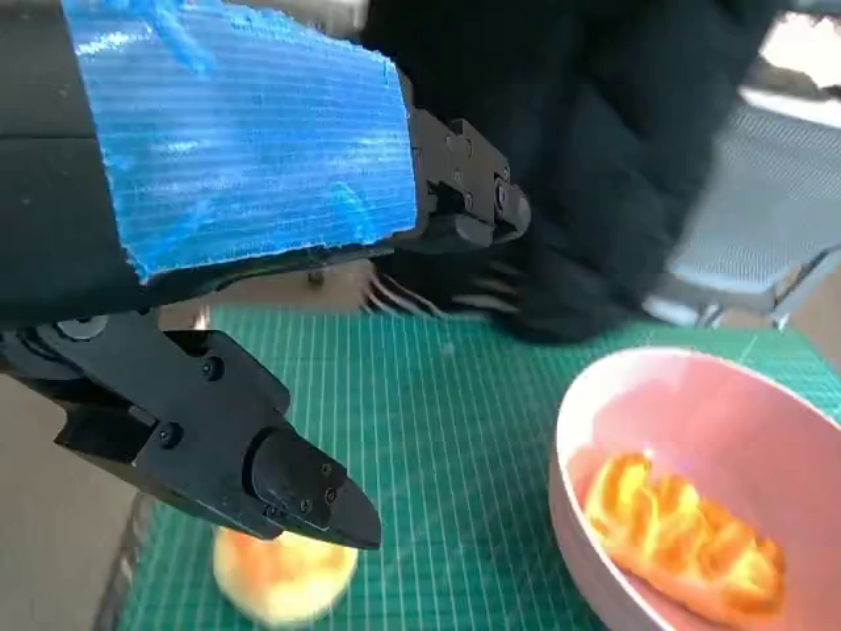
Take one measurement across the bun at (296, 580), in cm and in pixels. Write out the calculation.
True size ≈ 7.0 cm
Opposite edges: (214, 576), (349, 584)
Apparent size = √((349 − 214)² + (584 − 576)²) = 135 px
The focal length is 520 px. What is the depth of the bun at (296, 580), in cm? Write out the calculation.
Distance from the camera = focal length × true size / apparent size = 520 × 7.0 / 135 = 27.0 cm
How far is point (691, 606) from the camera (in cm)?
27.3
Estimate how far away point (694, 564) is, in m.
0.269
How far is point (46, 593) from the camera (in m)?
0.258
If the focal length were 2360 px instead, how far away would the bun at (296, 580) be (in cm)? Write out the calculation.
Distance from the camera = focal length × true size / apparent size = 2360 × 7.0 / 135 = 122.4 cm
